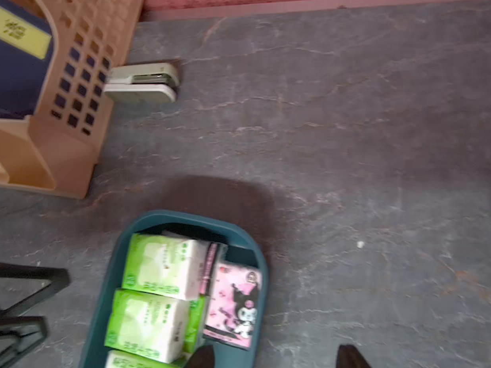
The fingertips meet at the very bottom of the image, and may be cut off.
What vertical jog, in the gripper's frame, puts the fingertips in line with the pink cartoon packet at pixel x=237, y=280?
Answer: The up/down offset of the pink cartoon packet at pixel x=237, y=280 from the tool axis, in the gripper frame, is 92 millimetres down.
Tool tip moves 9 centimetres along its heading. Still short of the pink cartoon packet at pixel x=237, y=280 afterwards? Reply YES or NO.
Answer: YES
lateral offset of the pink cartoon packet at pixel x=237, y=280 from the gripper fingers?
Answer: 35 millimetres left to line up with the pink cartoon packet at pixel x=237, y=280.
